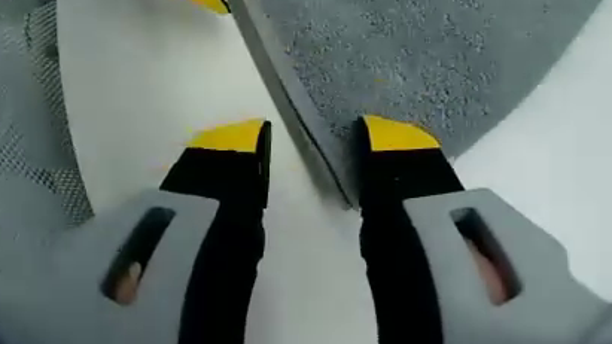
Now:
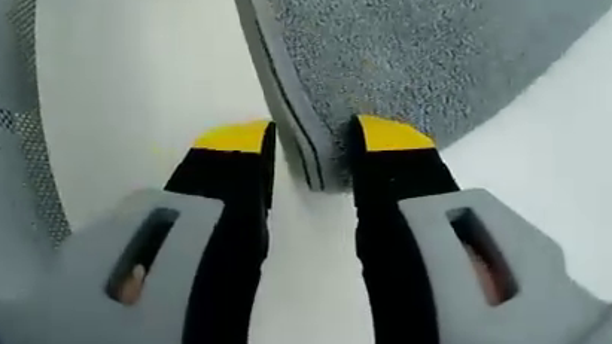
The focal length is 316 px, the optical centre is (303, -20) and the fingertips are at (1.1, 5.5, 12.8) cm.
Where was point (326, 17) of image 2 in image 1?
[334, 42]
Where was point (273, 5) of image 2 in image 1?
[281, 40]
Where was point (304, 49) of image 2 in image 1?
[316, 77]
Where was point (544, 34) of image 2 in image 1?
[555, 17]
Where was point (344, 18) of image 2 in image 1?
[351, 40]
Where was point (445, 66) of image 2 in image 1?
[458, 68]
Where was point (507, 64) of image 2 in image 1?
[520, 56]
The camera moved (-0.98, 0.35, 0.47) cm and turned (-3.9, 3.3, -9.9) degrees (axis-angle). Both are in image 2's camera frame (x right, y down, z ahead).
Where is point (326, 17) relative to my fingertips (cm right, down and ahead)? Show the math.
In image 1: (334, 42)
Lens distortion: small
Corrected for the turn = (334, 42) rotated by (3.9, -3.3, 9.9) degrees = (306, 23)
Disparity in x = 306 - 326 = -20 px
Pixels from centre = 306 - 303 = 3 px
Depth = (focal length * move right - pixels from centre * move ahead) / disparity = (316 * (-0.98) - 3 * 0.47) / (-20) = (-309.68 - 1.41) / (-20) = -311.09 / (-20) = 15.6 cm
Right of the camera = (x - centre x) * depth / focal length = (326 - 303) * 15.6 / 316 = 1.1 cm
Down from the camera = (y - centre y) * depth / focal length = (17 - (-20)) * 15.6 / 316 = 1.8 cm
From the fingertips = (right, down, depth) - fingertips = (1.1, 1.8, 15.6) - (1.1, 5.5, 12.8) = (0.0, -3.7, 2.8) cm
Between the fingers? no
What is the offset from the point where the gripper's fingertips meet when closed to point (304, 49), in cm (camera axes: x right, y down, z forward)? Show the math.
In image 1: (316, 77)
Lens distortion: small
Corrected for the turn = (316, 77) rotated by (3.9, -3.3, 9.9) degrees = (283, 53)
Disparity in x = 283 - 304 = -21 px
Pixels from centre = 283 - 303 = -20 px
Depth = (focal length * move right - pixels from centre * move ahead) / disparity = (316 * (-0.98) - (-20) * 0.47) / (-21) = (-309.68 - (-9.4)) / (-21) = -300.28 / (-21) = 14.3 cm
Right of the camera = (x - centre x) * depth / focal length = (304 - 303) * 14.3 / 316 = 0.0 cm
Down from the camera = (y - centre y) * depth / focal length = (49 - (-20)) * 14.3 / 316 = 3.1 cm
From the fingertips = (right, down, depth) - fingertips = (0.0, 3.1, 14.3) - (1.1, 5.5, 12.8) = (-1.1, -2.4, 1.5) cm
Between the fingers? no
